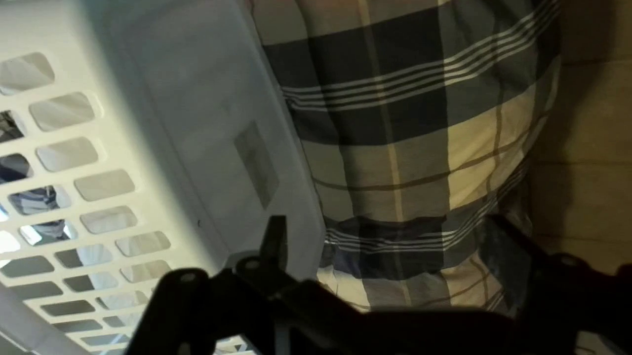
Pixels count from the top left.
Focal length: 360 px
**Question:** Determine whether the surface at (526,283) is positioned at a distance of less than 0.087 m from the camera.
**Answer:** No.

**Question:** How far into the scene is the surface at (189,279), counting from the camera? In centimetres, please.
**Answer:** 10.6

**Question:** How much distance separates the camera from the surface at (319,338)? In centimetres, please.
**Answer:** 8.1

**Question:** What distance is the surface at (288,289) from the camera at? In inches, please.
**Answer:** 3.8

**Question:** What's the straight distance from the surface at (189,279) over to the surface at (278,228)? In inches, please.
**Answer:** 1.8

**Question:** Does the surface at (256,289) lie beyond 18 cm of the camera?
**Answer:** No.

